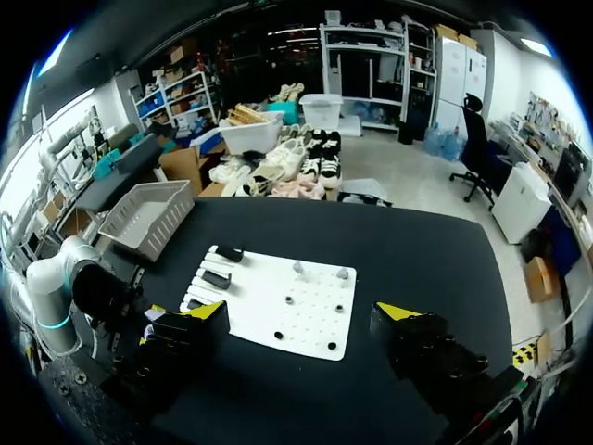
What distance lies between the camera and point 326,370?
23.0 centimetres

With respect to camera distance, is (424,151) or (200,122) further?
(200,122)

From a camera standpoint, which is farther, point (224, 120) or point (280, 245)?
point (224, 120)

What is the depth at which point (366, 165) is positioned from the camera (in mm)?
2015

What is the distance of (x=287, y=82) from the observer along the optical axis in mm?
2634

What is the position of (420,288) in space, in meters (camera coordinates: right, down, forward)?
(0.213, 0.100, 0.293)

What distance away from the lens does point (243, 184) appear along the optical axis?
2.762 ft

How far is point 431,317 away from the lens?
0.240 feet

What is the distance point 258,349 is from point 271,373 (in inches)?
1.71

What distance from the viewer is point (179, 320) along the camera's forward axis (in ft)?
0.212

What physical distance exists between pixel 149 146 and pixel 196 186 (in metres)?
0.544

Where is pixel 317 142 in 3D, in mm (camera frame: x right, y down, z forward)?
(101, -549, 1093)

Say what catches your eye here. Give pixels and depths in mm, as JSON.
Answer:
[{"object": "earbuds", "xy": [299, 268], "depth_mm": 305}, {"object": "board", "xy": [278, 306], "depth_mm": 297}]

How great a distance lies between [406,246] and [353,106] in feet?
9.687

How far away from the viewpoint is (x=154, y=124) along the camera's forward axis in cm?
286.2

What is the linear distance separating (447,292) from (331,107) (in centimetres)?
130.9

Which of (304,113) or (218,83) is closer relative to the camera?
(304,113)

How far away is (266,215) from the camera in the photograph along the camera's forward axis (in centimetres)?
45.2
